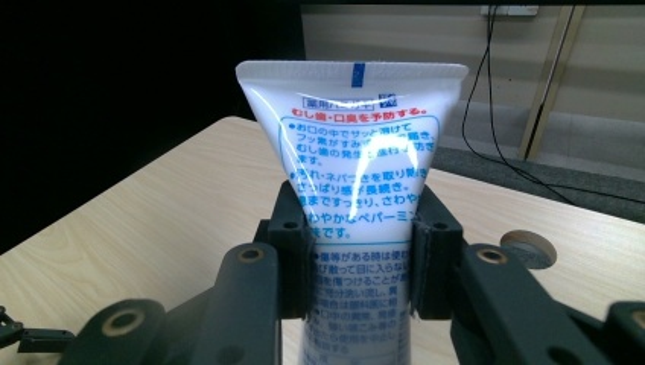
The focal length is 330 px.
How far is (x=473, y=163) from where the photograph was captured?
1.474 m

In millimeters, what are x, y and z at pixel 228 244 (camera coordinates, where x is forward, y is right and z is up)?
(392, -110, -74)

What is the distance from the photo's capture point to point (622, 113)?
1136 mm

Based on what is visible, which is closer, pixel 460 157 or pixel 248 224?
pixel 248 224

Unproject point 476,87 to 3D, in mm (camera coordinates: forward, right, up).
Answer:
(1334, 628, 384)

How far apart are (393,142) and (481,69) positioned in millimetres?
1406

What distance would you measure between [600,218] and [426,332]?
0.233 metres

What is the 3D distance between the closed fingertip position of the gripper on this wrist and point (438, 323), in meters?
0.228

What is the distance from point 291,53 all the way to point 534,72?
3.117 feet

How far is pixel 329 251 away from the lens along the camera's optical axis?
83mm

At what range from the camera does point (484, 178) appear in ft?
4.544

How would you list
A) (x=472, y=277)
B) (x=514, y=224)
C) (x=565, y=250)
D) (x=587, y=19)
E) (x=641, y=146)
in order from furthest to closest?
(x=641, y=146) → (x=587, y=19) → (x=514, y=224) → (x=565, y=250) → (x=472, y=277)

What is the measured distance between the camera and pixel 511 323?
2.03 inches

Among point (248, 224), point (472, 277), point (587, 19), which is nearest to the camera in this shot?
point (472, 277)

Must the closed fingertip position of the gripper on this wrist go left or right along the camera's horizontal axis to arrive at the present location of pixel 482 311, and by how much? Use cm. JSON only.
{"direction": "right", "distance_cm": 2.0}

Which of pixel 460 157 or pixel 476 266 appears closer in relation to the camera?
pixel 476 266

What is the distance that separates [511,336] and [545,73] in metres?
1.420

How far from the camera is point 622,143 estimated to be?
1206mm

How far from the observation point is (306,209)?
0.085 m

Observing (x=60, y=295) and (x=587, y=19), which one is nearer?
(x=60, y=295)

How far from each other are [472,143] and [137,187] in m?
1.400

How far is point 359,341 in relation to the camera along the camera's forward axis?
0.084 m

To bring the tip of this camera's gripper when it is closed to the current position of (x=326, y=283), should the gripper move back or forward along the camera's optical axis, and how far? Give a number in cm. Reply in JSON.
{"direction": "back", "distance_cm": 2.9}

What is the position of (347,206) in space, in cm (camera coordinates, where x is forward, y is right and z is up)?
(8.3, 0.6, -0.6)

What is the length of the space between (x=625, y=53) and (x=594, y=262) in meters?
1.113

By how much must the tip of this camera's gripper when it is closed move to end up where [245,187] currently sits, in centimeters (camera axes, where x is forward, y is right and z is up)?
(35.9, -11.7, -0.2)

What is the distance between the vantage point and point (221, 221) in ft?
1.397
